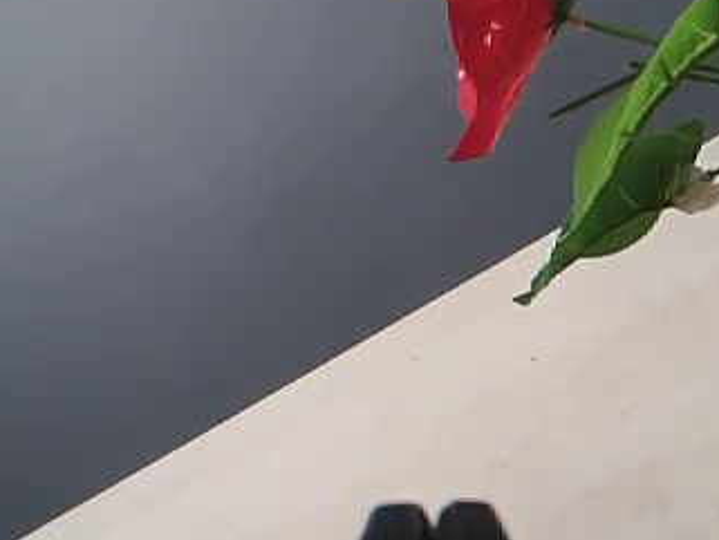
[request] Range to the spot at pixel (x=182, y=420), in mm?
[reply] approximately 1041 mm
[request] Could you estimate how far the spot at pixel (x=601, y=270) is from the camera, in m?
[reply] approximately 0.664 m
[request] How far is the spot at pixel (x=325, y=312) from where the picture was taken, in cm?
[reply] approximately 102.6 cm
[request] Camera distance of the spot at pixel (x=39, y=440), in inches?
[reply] approximately 40.3 in
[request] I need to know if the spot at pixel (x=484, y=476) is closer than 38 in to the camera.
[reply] yes
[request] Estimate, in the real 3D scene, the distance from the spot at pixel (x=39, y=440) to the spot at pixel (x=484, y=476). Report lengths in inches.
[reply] approximately 23.8 in
